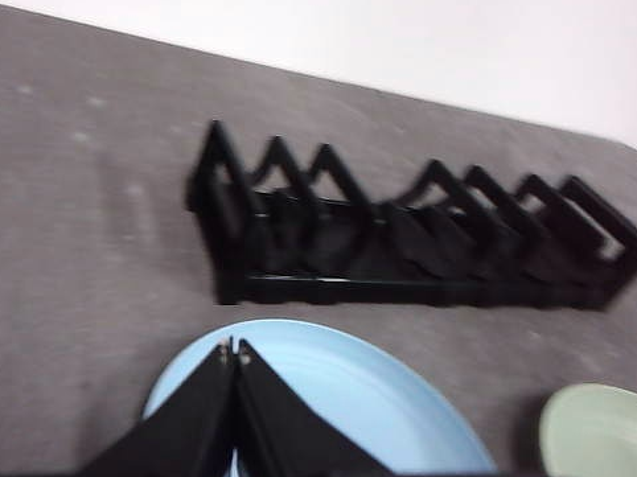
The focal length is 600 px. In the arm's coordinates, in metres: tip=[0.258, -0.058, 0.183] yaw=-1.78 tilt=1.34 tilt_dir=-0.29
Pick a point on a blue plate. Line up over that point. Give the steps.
Blue plate: at (356, 398)
Spot straight below the gripper: below the image
Error right in the image ≈ 0.133 m
Error up in the image ≈ 0.160 m
Image right, in the arm's axes = (cos(yaw), sin(yaw)) = (cos(-1.78), sin(-1.78)) = (-0.208, -0.978)
Image up, in the arm's axes = (-sin(yaw), cos(yaw)) = (0.978, -0.208)
Move = error right × image right + error up × image up = 0.133 × (-0.208, -0.978) + 0.160 × (0.978, -0.208) = (0.129, -0.163) m
New position = tip + move = (0.258, -0.058) + (0.129, -0.163) = (0.387, -0.221) m
Distance to move = √(0.129² + (-0.163)²) = 0.208 m
Already lined up (within 0.02 m)? 0.208 ≥ 0.02, so no
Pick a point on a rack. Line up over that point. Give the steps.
Rack: at (415, 239)
Spot straight below the gripper: below the image
Error right in the image ≈ 0.212 m
Error up in the image ≈ 0.337 m
Image right, in the arm's axes = (cos(yaw), sin(yaw)) = (cos(-1.78), sin(-1.78)) = (-0.208, -0.978)
Image up, in the arm's axes = (-sin(yaw), cos(yaw)) = (0.978, -0.208)
Move = error right × image right + error up × image up = 0.212 × (-0.208, -0.978) + 0.337 × (0.978, -0.208) = (0.285, -0.277) m
New position = tip + move = (0.258, -0.058) + (0.285, -0.277) = (0.543, -0.335) m
Distance to move = √(0.285² + (-0.277)²) = 0.397 m
Already lined up (within 0.02 m)? 0.397 ≥ 0.02, so no
